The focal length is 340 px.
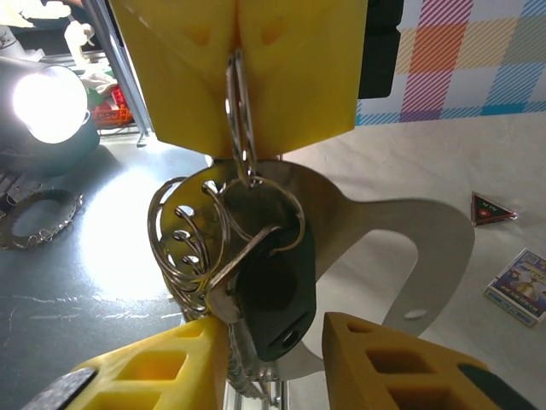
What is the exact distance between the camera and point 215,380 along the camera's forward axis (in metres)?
0.077

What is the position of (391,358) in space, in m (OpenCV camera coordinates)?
(0.026, 0.033, 0.072)

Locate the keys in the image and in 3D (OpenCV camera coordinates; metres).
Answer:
[266, 295], at (-0.001, 0.022, 0.082)

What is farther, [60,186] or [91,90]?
[91,90]

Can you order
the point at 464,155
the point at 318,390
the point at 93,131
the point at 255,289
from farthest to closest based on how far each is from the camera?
the point at 93,131 > the point at 464,155 > the point at 318,390 > the point at 255,289

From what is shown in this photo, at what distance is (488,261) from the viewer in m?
0.444

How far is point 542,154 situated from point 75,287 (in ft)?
2.581

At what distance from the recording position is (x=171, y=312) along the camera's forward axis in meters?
0.442

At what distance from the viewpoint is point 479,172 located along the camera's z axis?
560 millimetres

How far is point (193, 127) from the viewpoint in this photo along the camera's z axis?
0.210ft

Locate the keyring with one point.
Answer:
(238, 119)

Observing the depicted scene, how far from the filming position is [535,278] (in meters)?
0.401

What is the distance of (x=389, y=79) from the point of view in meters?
0.125

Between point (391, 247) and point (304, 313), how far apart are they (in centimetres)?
42.1

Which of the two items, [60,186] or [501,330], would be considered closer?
[501,330]

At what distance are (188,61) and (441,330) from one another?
43.3 centimetres

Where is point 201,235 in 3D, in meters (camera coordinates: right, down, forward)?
(-0.016, 0.007, 0.078)

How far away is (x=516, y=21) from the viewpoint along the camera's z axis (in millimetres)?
596

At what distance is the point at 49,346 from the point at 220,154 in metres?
0.491
